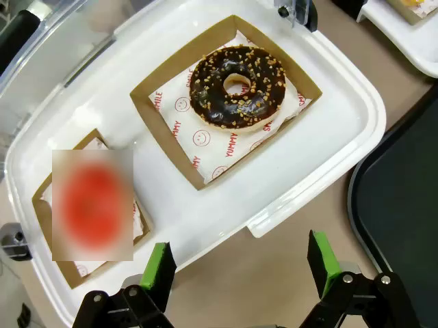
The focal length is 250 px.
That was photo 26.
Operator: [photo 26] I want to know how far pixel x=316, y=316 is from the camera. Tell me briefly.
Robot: Measured from the camera, pixel x=316, y=316 is 69 mm away.
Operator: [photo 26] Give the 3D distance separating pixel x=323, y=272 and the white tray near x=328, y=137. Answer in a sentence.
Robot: The white tray near x=328, y=137 lies at a distance from pixel x=323, y=272 of about 157 mm.
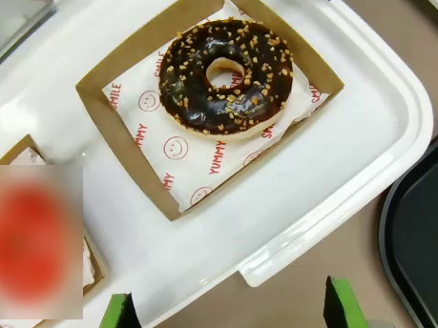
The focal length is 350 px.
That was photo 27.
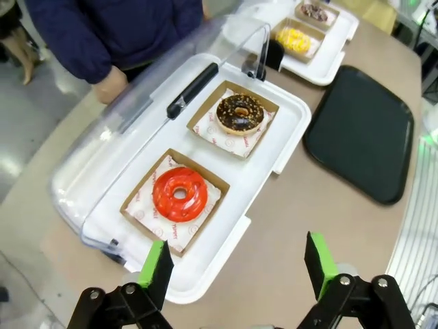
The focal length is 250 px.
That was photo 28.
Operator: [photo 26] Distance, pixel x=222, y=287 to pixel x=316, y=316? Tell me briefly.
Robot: Between pixel x=222, y=287 and pixel x=316, y=316, the distance is 179 mm.
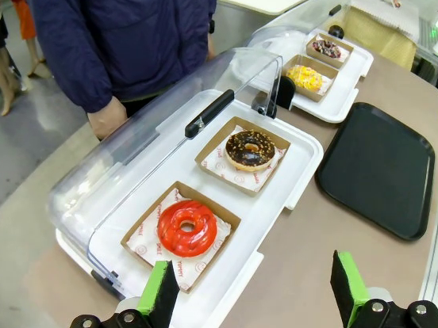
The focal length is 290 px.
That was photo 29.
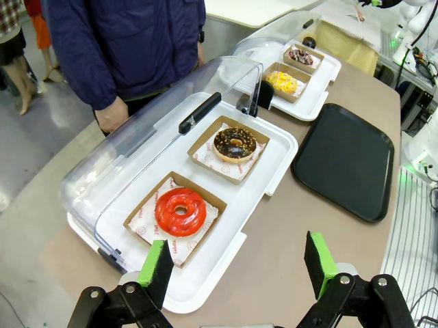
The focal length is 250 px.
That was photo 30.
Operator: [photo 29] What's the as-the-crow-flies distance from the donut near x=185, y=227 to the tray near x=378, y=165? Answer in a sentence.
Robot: As the crow flies, the donut near x=185, y=227 to the tray near x=378, y=165 is 441 mm.
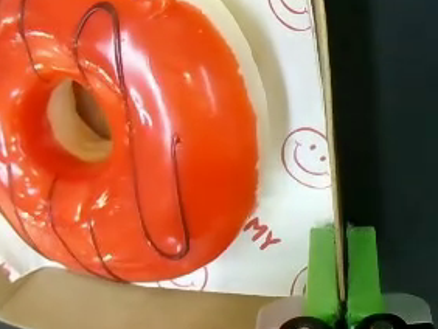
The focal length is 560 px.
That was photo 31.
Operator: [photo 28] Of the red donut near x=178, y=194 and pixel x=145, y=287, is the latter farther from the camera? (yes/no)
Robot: no
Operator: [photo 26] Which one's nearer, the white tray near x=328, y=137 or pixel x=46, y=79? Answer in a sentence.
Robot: Comparing the white tray near x=328, y=137 with pixel x=46, y=79, the nearer to the camera is the white tray near x=328, y=137.
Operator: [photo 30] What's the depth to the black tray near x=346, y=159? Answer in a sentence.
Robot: The distance from the camera to the black tray near x=346, y=159 is 585 mm.
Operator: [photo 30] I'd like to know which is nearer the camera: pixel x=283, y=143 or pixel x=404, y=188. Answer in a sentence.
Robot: From the camera's viewpoint, the closer of pixel x=283, y=143 and pixel x=404, y=188 is pixel x=283, y=143.
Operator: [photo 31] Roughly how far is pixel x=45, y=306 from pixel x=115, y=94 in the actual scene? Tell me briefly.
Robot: Straight-line distance, pixel x=45, y=306 to pixel x=115, y=94: 96 mm.
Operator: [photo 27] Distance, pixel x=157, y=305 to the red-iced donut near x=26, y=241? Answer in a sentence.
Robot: The estimated distance from the red-iced donut near x=26, y=241 to pixel x=157, y=305 is 108 mm.
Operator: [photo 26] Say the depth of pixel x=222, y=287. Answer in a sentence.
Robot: Seen from the camera, pixel x=222, y=287 lies at a depth of 231 mm.
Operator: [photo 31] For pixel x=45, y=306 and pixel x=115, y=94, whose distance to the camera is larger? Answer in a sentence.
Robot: Checking pixel x=45, y=306 against pixel x=115, y=94, the farther from the camera turns out to be pixel x=45, y=306.
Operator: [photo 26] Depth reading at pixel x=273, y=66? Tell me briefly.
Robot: The camera depth at pixel x=273, y=66 is 212 mm.
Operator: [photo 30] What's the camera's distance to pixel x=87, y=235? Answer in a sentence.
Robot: Seen from the camera, pixel x=87, y=235 lies at a depth of 391 mm.
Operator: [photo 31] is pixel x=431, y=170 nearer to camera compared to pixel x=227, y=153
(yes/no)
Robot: no
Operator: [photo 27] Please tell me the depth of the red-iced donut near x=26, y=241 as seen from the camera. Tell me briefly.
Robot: The depth of the red-iced donut near x=26, y=241 is 221 mm.
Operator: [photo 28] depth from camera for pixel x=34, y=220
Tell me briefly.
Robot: The distance between the lens and pixel x=34, y=220 is 1221 mm.
